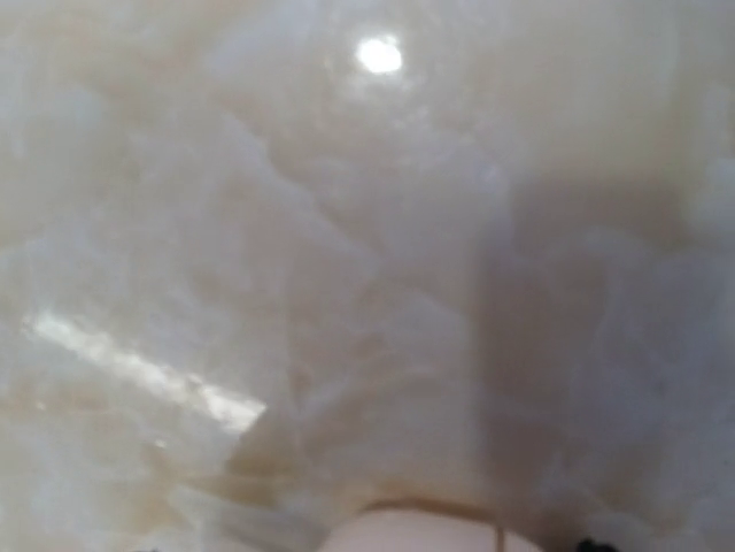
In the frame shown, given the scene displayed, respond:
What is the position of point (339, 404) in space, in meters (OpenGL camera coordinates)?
(-0.004, -0.022, -0.100)

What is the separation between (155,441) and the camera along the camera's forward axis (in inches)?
4.28

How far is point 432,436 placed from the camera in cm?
9.8

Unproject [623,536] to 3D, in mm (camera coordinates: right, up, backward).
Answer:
(47, -46, -94)

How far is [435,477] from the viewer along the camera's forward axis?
0.099 m

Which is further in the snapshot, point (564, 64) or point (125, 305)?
point (125, 305)

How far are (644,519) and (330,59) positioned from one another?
0.313ft

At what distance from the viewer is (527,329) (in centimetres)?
9.2

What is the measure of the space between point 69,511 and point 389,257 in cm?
9.1

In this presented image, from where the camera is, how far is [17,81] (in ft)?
0.340

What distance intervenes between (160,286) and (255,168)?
2.8 centimetres

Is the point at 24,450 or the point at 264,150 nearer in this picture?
the point at 264,150

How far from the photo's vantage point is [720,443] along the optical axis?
0.291 feet

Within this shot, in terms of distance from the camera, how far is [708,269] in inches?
3.35

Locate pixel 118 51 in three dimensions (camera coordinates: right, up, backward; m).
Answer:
(-0.044, 0.041, -0.099)

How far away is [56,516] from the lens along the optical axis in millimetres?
117

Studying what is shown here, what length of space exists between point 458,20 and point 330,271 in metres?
0.045

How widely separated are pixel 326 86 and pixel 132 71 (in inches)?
1.45

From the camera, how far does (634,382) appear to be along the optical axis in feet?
0.295

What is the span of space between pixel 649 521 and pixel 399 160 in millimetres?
76
